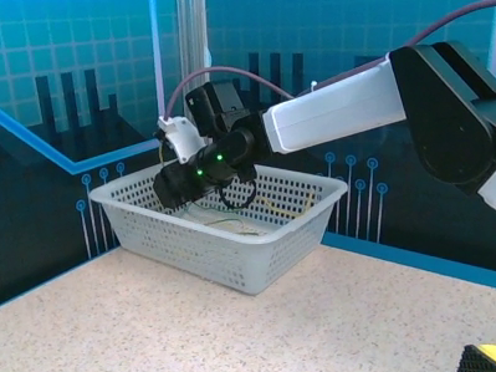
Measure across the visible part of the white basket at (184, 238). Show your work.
True size ≈ 35.3 cm
Opposite edges: (96, 202), (320, 241)
Size in pixels = sqrt((320 - 96)^2 + (241 - 202)^2) = 227 px
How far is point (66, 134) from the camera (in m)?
0.74
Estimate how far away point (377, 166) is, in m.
0.77
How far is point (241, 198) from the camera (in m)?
0.88
